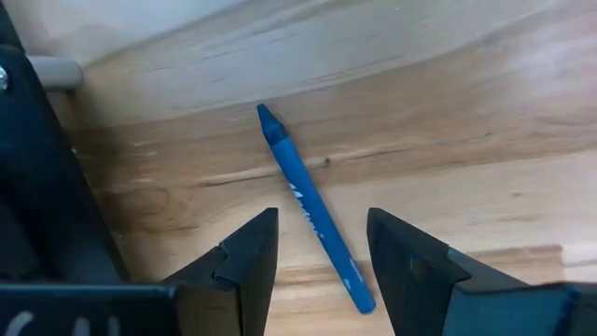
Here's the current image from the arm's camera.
What is the lateral distance, with direction, from the gripper tips to the blue crayon in millimeters?
left by 6 millimeters
Determine the vertical component, in the gripper camera image, of the blue crayon's offset from the gripper's pointing line. (Unit: millimeters)
up by 5 millimeters
